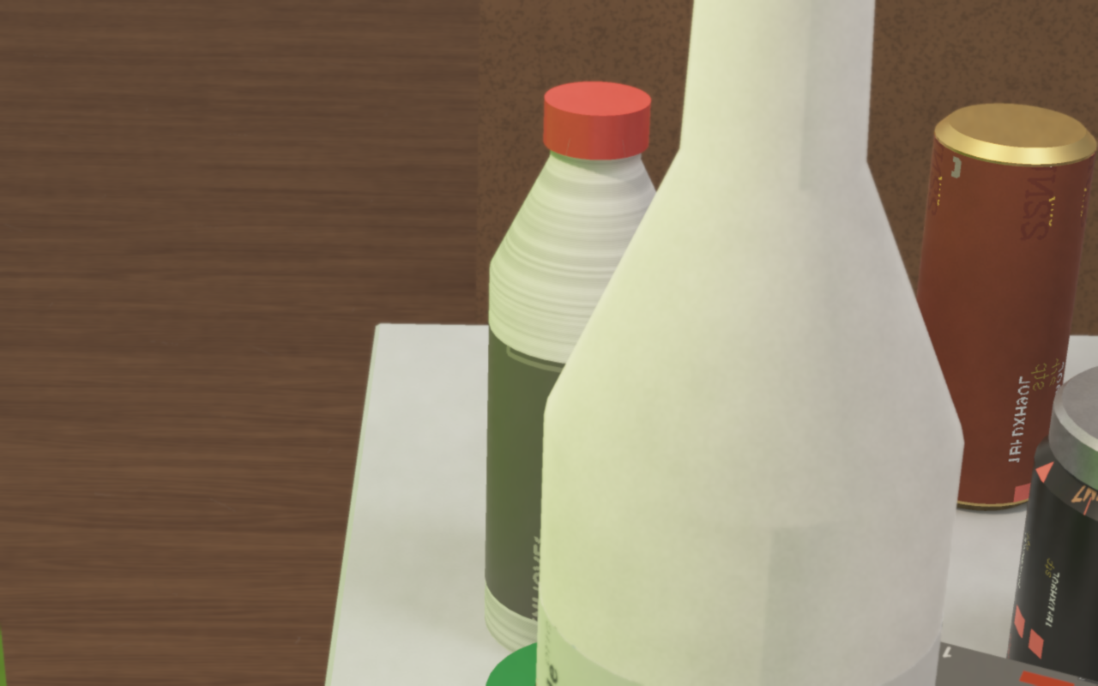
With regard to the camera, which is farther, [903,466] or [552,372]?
[552,372]

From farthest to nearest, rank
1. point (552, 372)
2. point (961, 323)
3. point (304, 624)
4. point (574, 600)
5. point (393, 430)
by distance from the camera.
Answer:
1. point (304, 624)
2. point (393, 430)
3. point (961, 323)
4. point (552, 372)
5. point (574, 600)

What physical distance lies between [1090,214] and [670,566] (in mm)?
1947

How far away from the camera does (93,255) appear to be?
2684 mm

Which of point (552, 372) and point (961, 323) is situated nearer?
point (552, 372)

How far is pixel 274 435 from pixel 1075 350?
1.485 meters

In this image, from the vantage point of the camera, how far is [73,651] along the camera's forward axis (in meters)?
1.870

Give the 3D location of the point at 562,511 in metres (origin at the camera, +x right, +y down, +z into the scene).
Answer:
(0.002, 0.030, 0.375)

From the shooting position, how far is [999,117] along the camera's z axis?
0.707 m

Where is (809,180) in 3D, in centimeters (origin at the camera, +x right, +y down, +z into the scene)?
(4.3, -2.7, 34.9)

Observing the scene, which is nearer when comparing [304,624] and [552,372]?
[552,372]

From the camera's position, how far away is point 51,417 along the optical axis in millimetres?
2277

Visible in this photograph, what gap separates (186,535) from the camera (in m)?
2.057

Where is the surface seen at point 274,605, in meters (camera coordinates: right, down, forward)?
(-0.253, 0.242, 1.946)

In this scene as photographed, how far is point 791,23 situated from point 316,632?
1.620 meters

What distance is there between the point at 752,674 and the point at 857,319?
0.064 meters

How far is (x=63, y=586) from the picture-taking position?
1.966 meters

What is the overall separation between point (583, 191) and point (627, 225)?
16 millimetres

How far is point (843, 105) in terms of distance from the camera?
0.347 m

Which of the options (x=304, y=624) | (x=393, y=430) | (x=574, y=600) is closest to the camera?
(x=574, y=600)

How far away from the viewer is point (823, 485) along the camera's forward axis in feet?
1.152

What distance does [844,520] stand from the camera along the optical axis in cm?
35.2

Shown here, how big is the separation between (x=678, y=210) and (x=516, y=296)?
0.244m
